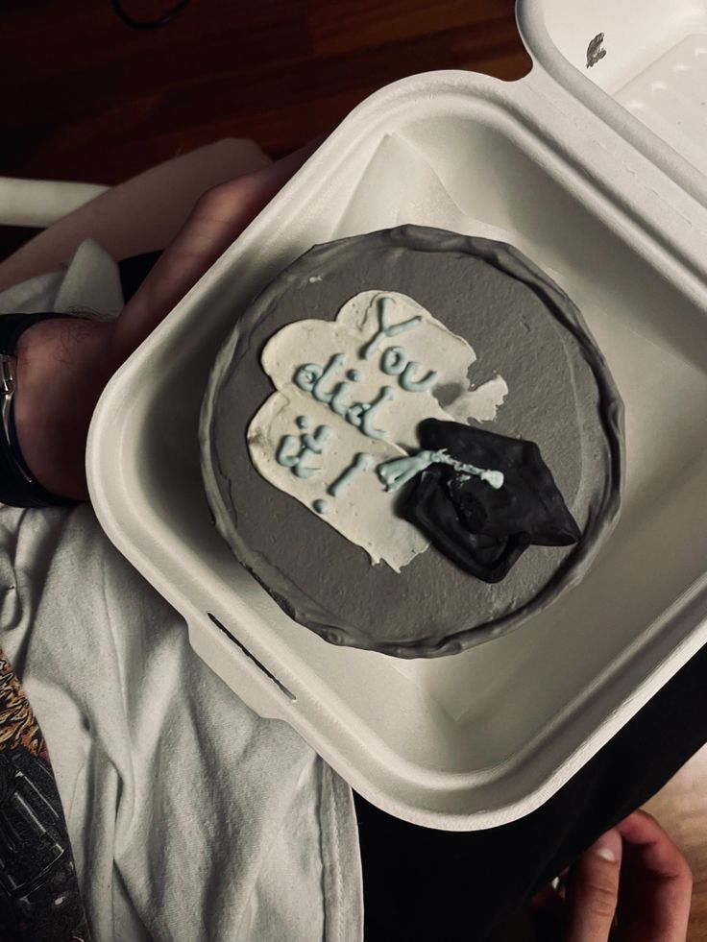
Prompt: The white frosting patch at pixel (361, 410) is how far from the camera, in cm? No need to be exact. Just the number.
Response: 29

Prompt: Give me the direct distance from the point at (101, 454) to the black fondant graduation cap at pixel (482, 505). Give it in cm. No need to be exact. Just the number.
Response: 11

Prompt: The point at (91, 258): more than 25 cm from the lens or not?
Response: yes

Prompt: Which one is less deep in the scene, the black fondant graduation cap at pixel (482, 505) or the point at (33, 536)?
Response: black fondant graduation cap at pixel (482, 505)

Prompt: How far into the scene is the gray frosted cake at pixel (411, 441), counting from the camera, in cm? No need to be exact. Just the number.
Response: 29

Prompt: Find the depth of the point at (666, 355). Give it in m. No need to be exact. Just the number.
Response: 0.32

